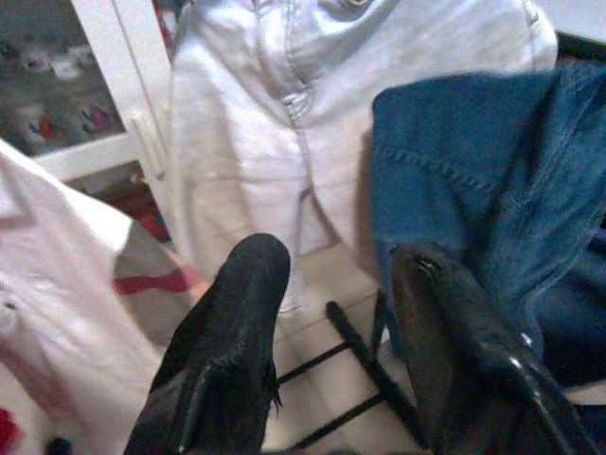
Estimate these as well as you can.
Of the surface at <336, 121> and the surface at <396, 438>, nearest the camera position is the surface at <336, 121>.
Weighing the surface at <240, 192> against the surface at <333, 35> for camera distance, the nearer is the surface at <333, 35>.
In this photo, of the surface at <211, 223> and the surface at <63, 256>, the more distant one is the surface at <211, 223>.
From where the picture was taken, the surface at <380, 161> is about 0.349 metres away.
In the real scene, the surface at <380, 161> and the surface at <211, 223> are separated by 0.225 metres, point to point.
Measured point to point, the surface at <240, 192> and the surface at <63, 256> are 0.213 metres apart.
